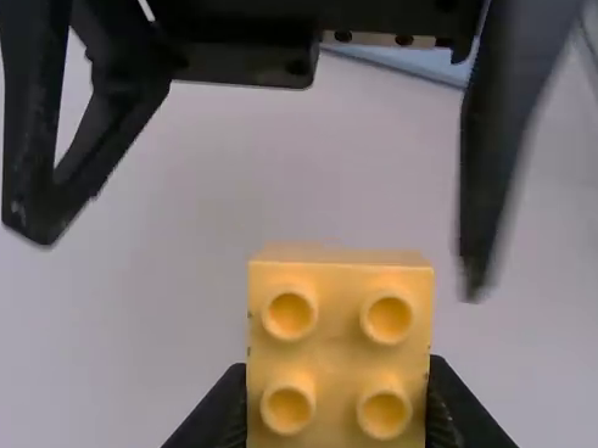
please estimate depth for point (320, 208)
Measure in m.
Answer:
It's roughly 0.352 m from the lens.
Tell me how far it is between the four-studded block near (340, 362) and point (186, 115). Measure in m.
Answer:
Straight line: 0.335 m.
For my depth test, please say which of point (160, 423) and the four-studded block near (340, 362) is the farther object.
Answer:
Probably point (160, 423).
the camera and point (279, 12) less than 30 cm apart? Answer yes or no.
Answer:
Yes
